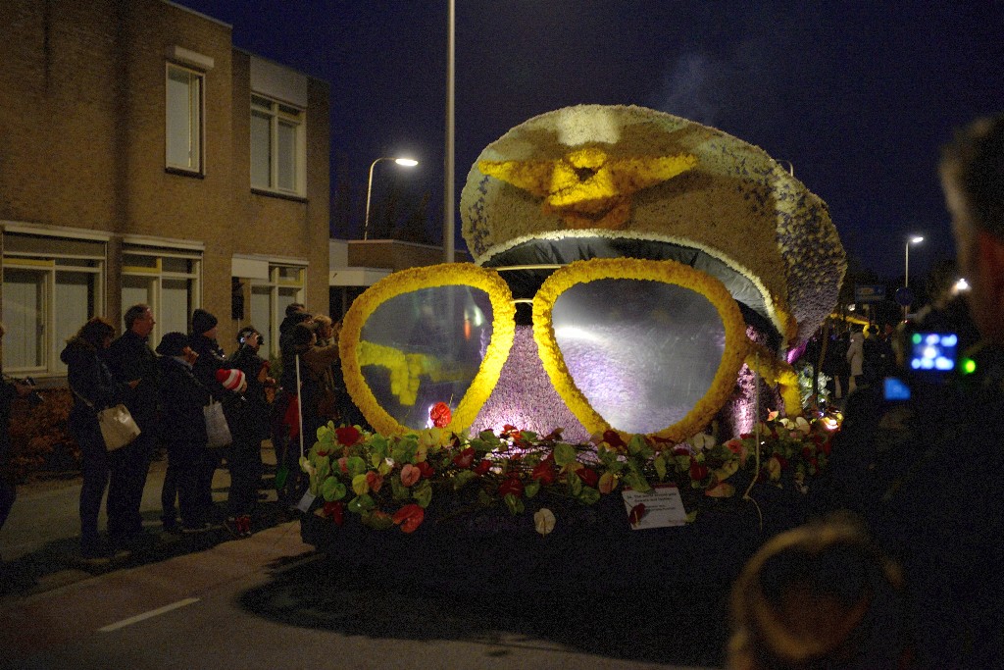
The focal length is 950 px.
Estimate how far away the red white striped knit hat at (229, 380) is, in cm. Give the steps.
Endpoints: (217, 380), (246, 380)
Actual size ≈ 26.7 cm
Size in the image = 246 - 217 = 29 px
Distance = focal length · actual size / size in the image = 950 · 26.7 / 29 = 874.7 cm
